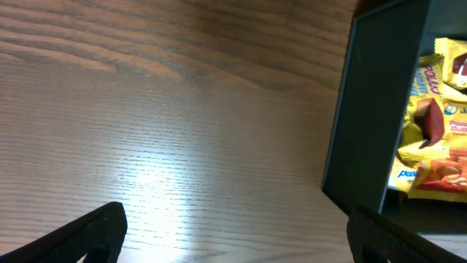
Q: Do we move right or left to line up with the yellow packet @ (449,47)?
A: Right.
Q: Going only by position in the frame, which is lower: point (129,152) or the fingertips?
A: The fingertips.
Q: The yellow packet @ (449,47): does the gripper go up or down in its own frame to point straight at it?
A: Up.
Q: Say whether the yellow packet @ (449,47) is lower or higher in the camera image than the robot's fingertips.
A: Higher.
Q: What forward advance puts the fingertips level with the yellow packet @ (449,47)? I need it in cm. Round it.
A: About 19 cm.
